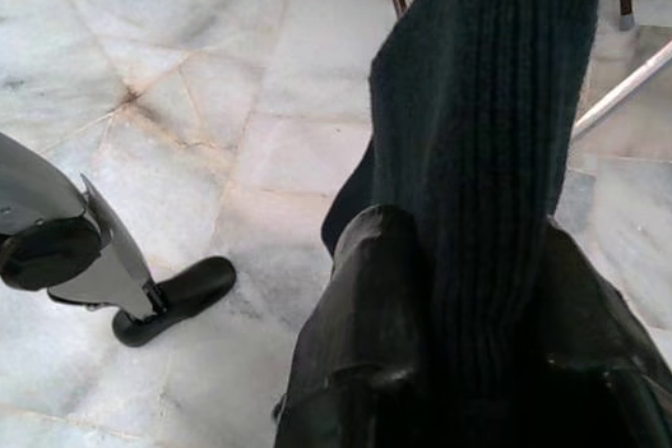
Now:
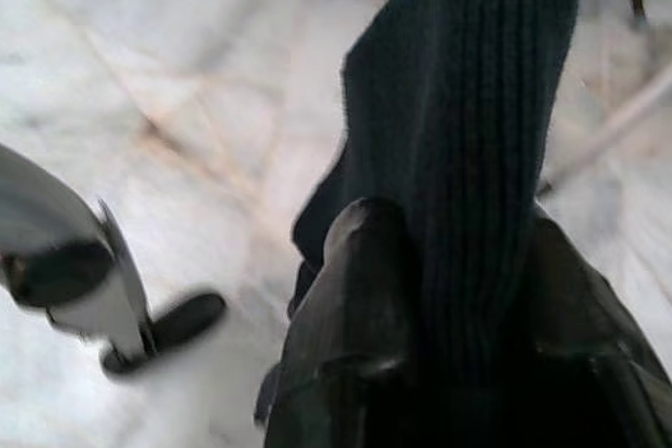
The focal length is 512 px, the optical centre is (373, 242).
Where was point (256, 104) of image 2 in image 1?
[237, 79]
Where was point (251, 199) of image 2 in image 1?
[224, 173]
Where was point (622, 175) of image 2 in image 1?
[597, 173]
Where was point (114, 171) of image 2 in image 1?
[89, 137]
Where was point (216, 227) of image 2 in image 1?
[186, 198]
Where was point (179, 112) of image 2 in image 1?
[159, 83]
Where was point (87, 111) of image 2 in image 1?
[67, 76]
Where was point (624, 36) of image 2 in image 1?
[609, 34]
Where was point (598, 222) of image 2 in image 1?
[568, 217]
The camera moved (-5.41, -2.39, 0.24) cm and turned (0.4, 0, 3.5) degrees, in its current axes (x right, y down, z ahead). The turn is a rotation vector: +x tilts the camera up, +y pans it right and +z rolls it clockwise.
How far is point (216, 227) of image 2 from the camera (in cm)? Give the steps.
Match in image 1: (186, 198)
Lens distortion: small
Without the rotation = (186, 198) rotated by (-0.4, 0, -3.5) degrees = (184, 213)
Shift in x = 184 - 216 = -32 px
Pixels from centre = 184 - 373 = -189 px
Depth = (focal length · move right - pixels from centre · move ahead) / shift = (512 · (-5.41) - (-189) · 0.24) / (-32) = (-2769.92 - (-45.36)) / (-32) = -2724.56 / (-32) = 85.1 cm
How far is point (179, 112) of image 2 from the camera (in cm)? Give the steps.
Match in image 1: (159, 83)
Lens distortion: small
Without the rotation = (159, 83) rotated by (-0.4, 0, -3.5) degrees = (150, 100)
Shift in x = 150 - 179 = -29 px
Pixels from centre = 150 - 373 = -223 px
Depth = (focal length · move right - pixels from centre · move ahead) / shift = (512 · (-5.41) - (-223) · 0.24) / (-29) = (-2769.92 - (-53.52)) / (-29) = -2716.4 / (-29) = 93.7 cm
